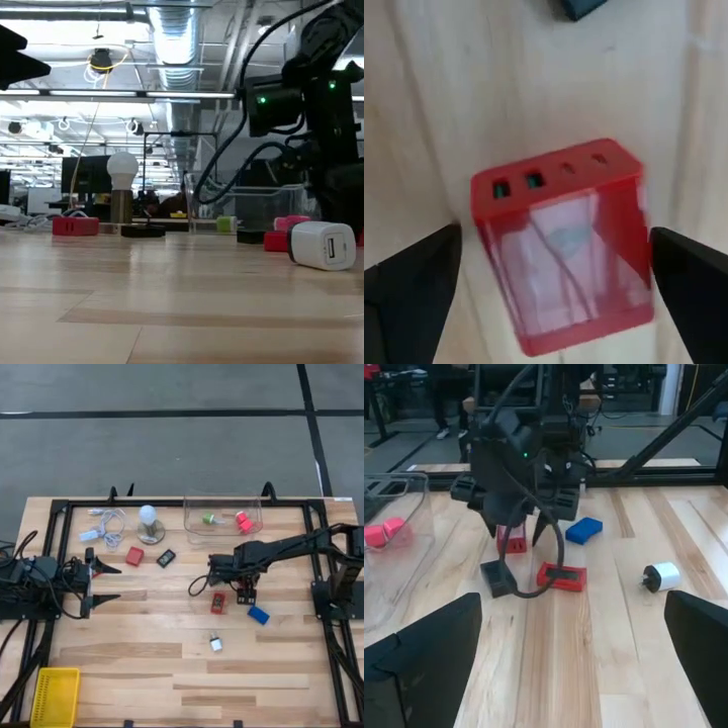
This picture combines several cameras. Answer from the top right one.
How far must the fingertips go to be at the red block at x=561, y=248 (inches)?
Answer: 1.0 in
